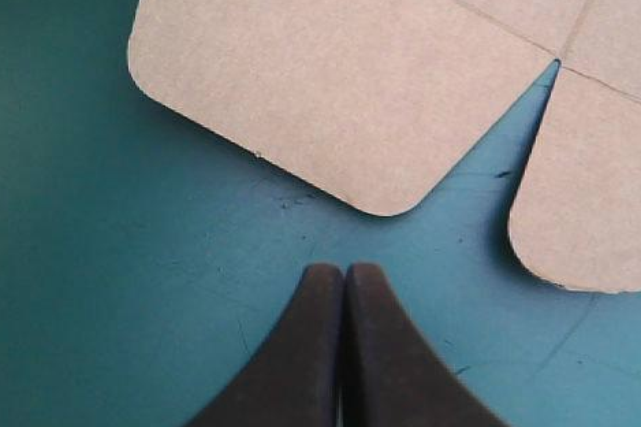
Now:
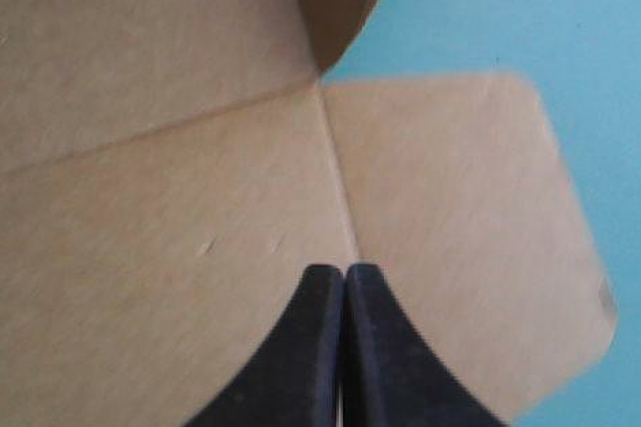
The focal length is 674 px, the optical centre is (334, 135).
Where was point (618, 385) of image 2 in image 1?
out of view
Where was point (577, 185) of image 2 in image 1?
out of view
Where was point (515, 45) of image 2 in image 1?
out of view
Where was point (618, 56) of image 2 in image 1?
out of view
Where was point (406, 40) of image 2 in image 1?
out of view
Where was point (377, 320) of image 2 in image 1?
on the gripper
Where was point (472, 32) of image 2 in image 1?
out of view
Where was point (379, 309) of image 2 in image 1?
on the gripper
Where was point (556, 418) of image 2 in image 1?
out of view
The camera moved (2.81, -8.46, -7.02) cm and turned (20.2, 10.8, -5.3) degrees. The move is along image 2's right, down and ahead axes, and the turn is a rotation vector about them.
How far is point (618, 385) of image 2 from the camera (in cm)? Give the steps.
Match in image 1: out of view, so can't triangulate
Depth by eye ≈ 40.7 cm
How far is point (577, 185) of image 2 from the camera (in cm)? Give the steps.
Match in image 1: out of view, so can't triangulate
Depth by eye ≈ 47.9 cm
